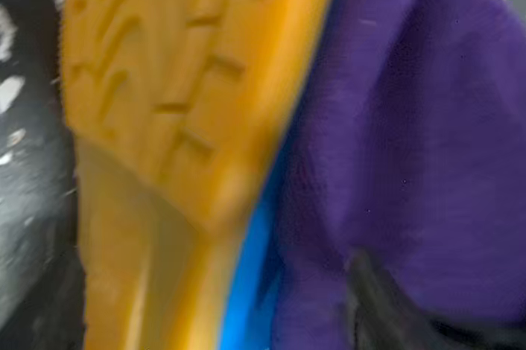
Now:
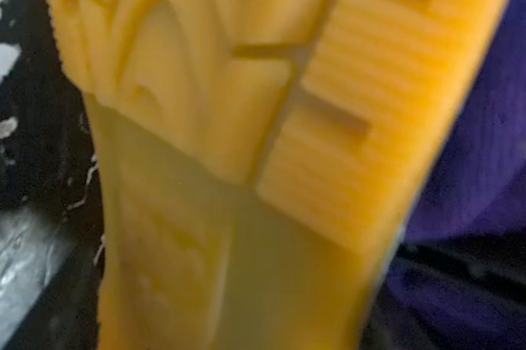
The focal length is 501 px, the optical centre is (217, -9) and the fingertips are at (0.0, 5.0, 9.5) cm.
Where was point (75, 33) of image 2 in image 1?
[76, 92]
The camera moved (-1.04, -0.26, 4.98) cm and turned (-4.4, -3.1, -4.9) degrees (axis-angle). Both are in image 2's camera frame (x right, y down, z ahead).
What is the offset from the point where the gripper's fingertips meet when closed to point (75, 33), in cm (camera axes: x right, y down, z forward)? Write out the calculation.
Same point in image 1: (76, 92)
Lens distortion: small, but non-square pixels can throw off triangulation
Depth ≈ 9.4 cm
Right of the camera = (x - centre x) · depth / focal length = (75 - 217) · 9.4 / 501 = -2.7 cm
Down from the camera = (y - centre y) · depth / focal length = (33 - (-9)) · 9.4 / 501 = 0.8 cm
From the fingertips = (right, down, depth) - fingertips = (-2.7, 0.8, 9.4) - (0.0, 5.0, 9.5) = (-2.7, -4.2, -0.1) cm
Between the fingers? no
